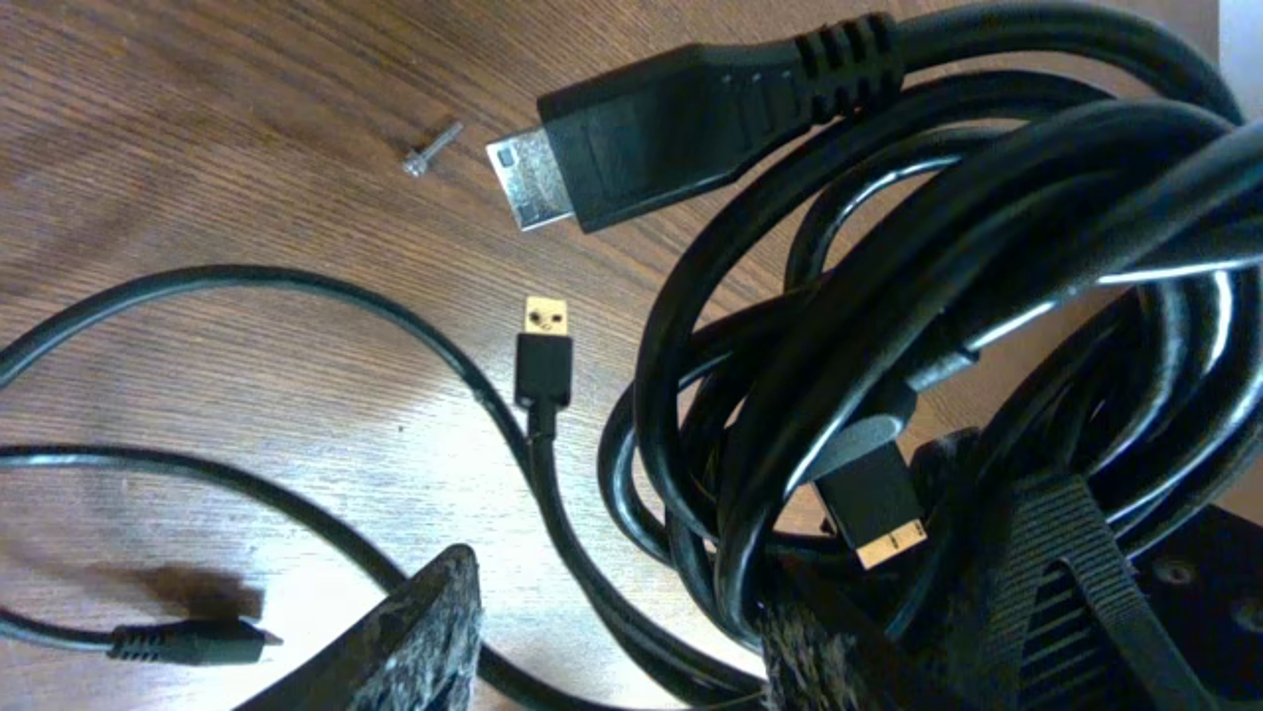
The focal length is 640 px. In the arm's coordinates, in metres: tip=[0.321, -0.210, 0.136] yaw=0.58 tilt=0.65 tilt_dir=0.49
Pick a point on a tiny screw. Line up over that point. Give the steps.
Tiny screw: at (419, 158)
Spot straight below the gripper: (338, 274)
Gap right in the picture ≈ 0.029 m
Gap up in the picture ≈ 0.034 m
Picture right, in the arm's axes = (cos(yaw), sin(yaw)) = (cos(0.58), sin(0.58)) = (0.836, 0.548)
Picture up, in the arm's axes = (-sin(yaw), cos(yaw)) = (-0.548, 0.836)
Move = gap right * picture right + gap up * picture up = 0.029 * (0.836, 0.548) + 0.034 * (-0.548, 0.836) = (0.006, 0.044) m
Target = tip + move = (0.321, -0.210) + (0.006, 0.044) = (0.327, -0.166) m
Length of the move = sqrt(0.006^2 + 0.044^2) = 0.044 m
Lined up before moving (within 0.02 m)? 0.044 >= 0.02, so no
